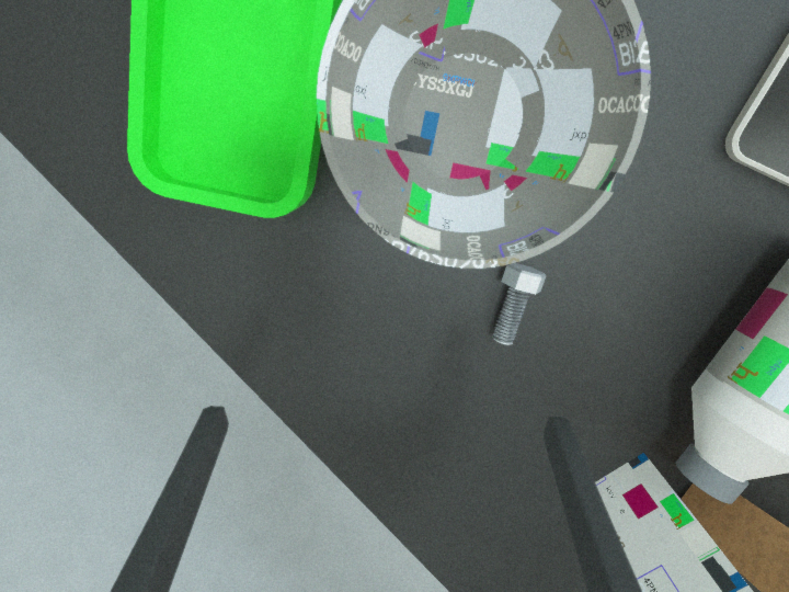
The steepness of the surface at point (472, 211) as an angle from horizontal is 56°.
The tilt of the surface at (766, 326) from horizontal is 85°.
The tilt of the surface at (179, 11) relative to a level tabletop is 0°.
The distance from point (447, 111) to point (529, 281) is 93 millimeters.
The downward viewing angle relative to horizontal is 73°.
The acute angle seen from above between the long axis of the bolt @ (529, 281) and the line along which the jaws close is 78°.
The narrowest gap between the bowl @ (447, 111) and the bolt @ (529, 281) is 31 millimeters.
